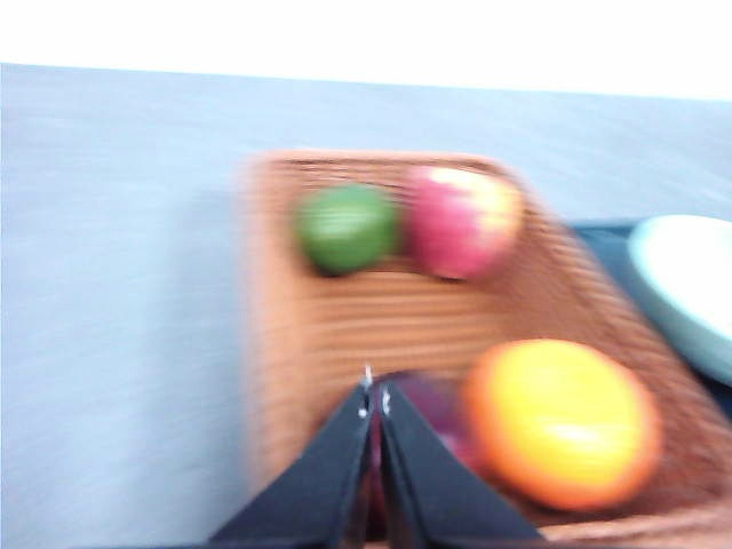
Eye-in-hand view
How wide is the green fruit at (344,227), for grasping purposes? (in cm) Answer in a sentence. That'd be about 6.7 centimetres.
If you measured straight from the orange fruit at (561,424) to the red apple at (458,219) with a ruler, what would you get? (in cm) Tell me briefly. approx 14.9 centimetres
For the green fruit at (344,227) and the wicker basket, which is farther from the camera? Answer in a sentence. I'd go with the green fruit.
